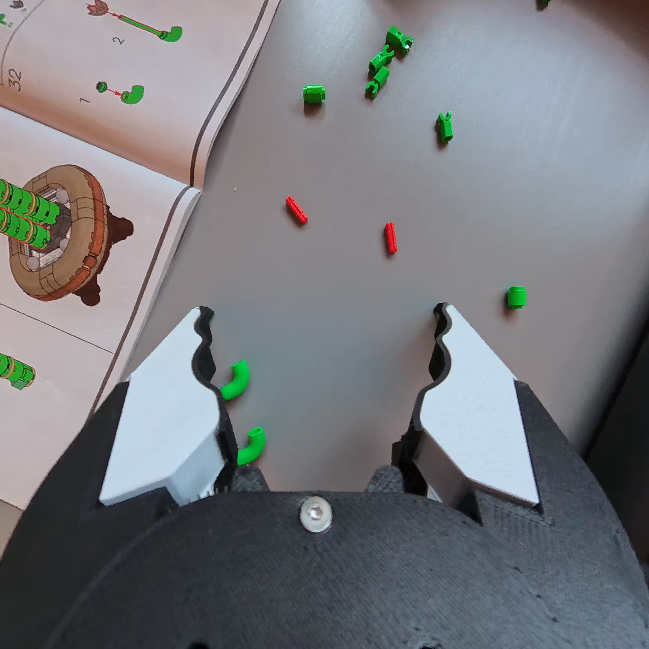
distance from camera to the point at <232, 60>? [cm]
Estimated at 14.6 centimetres.
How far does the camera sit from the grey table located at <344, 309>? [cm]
The depth is 14.6 centimetres.
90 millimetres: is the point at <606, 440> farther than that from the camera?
yes
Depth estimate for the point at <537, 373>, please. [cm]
I'd estimate 14.4 centimetres.
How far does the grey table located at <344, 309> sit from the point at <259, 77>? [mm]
Roughly 134 millimetres.
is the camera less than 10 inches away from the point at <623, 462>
yes
